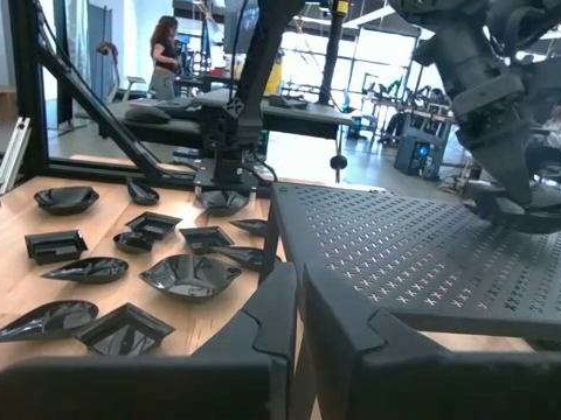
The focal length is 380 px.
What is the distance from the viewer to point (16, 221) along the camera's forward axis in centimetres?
51.4

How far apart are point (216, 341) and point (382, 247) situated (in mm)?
228

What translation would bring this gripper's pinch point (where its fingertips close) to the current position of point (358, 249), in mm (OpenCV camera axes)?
(48, 8, 158)

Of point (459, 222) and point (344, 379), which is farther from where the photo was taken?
point (459, 222)

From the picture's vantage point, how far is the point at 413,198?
1.344ft

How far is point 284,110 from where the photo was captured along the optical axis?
105.7 centimetres

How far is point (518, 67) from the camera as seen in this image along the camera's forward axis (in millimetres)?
392

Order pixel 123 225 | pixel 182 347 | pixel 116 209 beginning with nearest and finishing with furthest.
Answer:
pixel 182 347
pixel 123 225
pixel 116 209

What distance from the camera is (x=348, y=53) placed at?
424.2 cm

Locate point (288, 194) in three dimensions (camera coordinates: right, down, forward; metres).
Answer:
(0.007, -0.015, 0.360)

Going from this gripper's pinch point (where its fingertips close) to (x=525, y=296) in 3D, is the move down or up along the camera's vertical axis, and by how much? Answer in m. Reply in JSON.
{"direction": "down", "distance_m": 0.033}

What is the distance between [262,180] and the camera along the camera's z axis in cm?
78.7

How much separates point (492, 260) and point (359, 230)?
9.8cm

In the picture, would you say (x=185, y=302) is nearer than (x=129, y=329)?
No

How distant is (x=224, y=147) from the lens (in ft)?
2.388

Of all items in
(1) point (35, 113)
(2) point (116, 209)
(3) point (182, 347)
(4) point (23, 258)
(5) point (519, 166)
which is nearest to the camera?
(3) point (182, 347)

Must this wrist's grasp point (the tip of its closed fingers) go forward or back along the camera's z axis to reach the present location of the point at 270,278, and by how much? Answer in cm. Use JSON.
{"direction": "back", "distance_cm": 1.8}

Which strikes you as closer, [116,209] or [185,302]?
[185,302]

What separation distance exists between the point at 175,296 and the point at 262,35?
1.479 feet

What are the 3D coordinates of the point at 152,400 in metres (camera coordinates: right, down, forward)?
(-0.012, 0.018, 0.035)

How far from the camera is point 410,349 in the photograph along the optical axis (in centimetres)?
6.1

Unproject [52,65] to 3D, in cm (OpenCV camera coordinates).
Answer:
(-39.7, -25.1, 64.0)

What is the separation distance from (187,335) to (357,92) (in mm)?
4293

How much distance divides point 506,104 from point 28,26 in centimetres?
70.5

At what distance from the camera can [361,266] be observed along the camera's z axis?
242mm

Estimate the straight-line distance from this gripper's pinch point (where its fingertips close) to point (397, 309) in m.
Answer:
0.110

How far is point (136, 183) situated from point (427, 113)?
420.5cm
